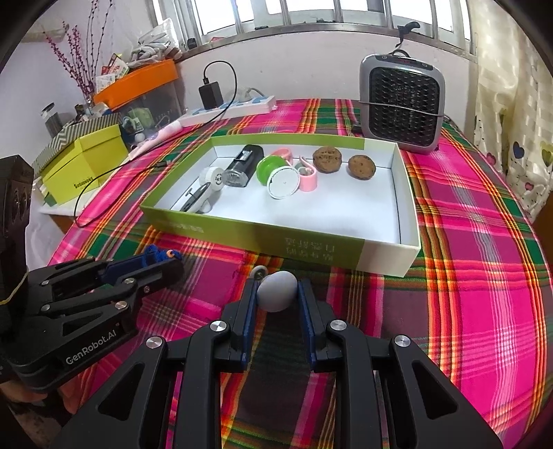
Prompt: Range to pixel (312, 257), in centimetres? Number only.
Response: 14.4

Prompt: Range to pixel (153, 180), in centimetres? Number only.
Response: 29.0

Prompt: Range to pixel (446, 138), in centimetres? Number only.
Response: 26.8

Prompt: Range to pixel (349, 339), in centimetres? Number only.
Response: 6.8

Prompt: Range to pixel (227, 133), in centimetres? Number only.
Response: 34.8

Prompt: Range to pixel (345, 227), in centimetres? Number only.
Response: 16.8

